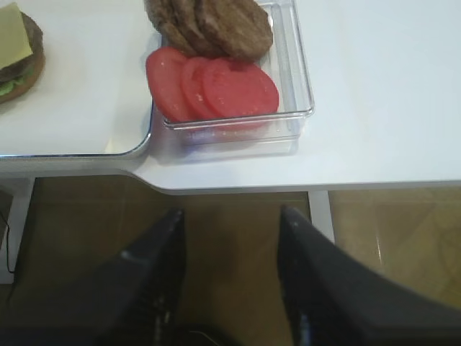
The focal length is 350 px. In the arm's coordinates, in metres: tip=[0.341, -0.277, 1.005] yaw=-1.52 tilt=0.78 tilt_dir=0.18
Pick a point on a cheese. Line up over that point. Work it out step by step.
Cheese: pixel (15, 47)
Where the gripper would land: (273, 304)
Offset right in the image: about -0.231 m
Offset up in the image: about 0.224 m
Image right, in the arm's axes = (cos(yaw), sin(yaw)) = (cos(-1.52), sin(-1.52)) = (0.051, -0.999)
Image up, in the arm's axes = (-sin(yaw), cos(yaw)) = (0.999, 0.051)
Move = offset right * image right + offset up * image up = -0.231 * (0.051, -0.999) + 0.224 * (0.999, 0.051) = (0.212, 0.242) m
New position = tip + move = (0.341, -0.277) + (0.212, 0.242) = (0.553, -0.035) m
Distance to move = sqrt(0.212^2 + 0.242^2) = 0.322 m
Lined up before moving (within 0.02 m)? 0.322 >= 0.02, so no
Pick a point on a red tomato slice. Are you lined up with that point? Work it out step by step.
Red tomato slice: pixel (166, 63)
Where the gripper would land: (273, 304)
Offset right in the image: about -0.075 m
Offset up in the image: about 0.190 m
Image right, in the arm's axes = (cos(yaw), sin(yaw)) = (cos(-1.52), sin(-1.52)) = (0.051, -0.999)
Image up, in the arm's axes = (-sin(yaw), cos(yaw)) = (0.999, 0.051)
Move = offset right * image right + offset up * image up = -0.075 * (0.051, -0.999) + 0.190 * (0.999, 0.051) = (0.186, 0.085) m
New position = tip + move = (0.341, -0.277) + (0.186, 0.085) = (0.527, -0.192) m
Distance to move = sqrt(0.186^2 + 0.085^2) = 0.205 m
Lined up (within 0.02 m)? 0.205 >= 0.02, so no
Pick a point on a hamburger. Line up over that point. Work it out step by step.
Hamburger: pixel (19, 75)
Where the gripper would land: (273, 304)
Offset right in the image: about -0.235 m
Offset up in the image: about 0.204 m
Image right, in the arm's axes = (cos(yaw), sin(yaw)) = (cos(-1.52), sin(-1.52)) = (0.051, -0.999)
Image up, in the arm's axes = (-sin(yaw), cos(yaw)) = (0.999, 0.051)
Move = offset right * image right + offset up * image up = -0.235 * (0.051, -0.999) + 0.204 * (0.999, 0.051) = (0.192, 0.245) m
New position = tip + move = (0.341, -0.277) + (0.192, 0.245) = (0.533, -0.032) m
Distance to move = sqrt(0.192^2 + 0.245^2) = 0.311 m
Lined up before moving (within 0.02 m)? 0.311 >= 0.02, so no
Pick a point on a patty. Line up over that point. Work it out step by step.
Patty: pixel (235, 25)
Where the gripper would land: (273, 304)
Offset right in the image: about -0.014 m
Offset up in the image: about 0.248 m
Image right, in the arm's axes = (cos(yaw), sin(yaw)) = (cos(-1.52), sin(-1.52)) = (0.051, -0.999)
Image up, in the arm's axes = (-sin(yaw), cos(yaw)) = (0.999, 0.051)
Move = offset right * image right + offset up * image up = -0.014 * (0.051, -0.999) + 0.248 * (0.999, 0.051) = (0.247, 0.027) m
New position = tip + move = (0.341, -0.277) + (0.247, 0.027) = (0.588, -0.250) m
Distance to move = sqrt(0.247^2 + 0.027^2) = 0.248 m
Lined up before moving (within 0.02 m)? 0.248 >= 0.02, so no
